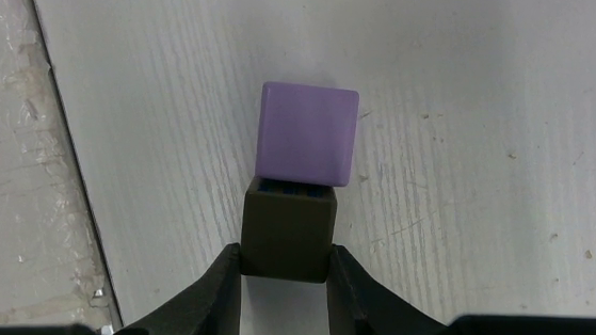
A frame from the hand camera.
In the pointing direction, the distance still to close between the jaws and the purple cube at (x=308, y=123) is 0.7 inches.
